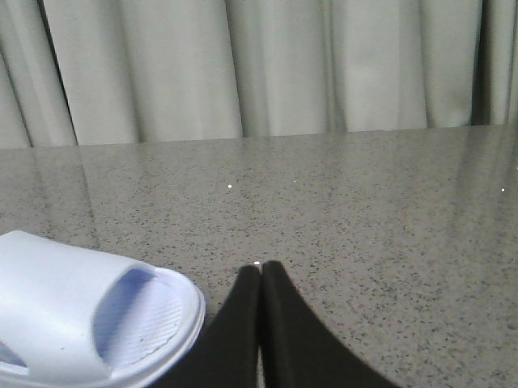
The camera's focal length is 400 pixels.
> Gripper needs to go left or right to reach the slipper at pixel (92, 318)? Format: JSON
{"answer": "left"}
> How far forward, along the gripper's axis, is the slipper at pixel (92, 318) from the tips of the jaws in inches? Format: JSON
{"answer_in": 2.3}
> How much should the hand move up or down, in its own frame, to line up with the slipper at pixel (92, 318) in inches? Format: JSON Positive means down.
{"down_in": 2.2}
